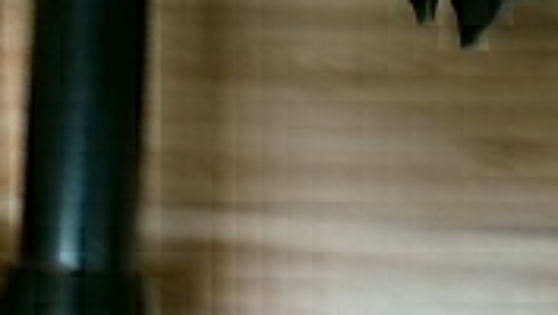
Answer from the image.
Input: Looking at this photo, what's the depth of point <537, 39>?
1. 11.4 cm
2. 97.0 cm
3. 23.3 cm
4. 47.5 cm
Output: 3
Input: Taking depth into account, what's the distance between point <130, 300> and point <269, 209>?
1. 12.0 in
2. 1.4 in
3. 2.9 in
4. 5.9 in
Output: 3
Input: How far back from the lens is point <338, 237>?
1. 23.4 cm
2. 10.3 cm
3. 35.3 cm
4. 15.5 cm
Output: 1
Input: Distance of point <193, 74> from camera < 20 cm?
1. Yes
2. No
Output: 2
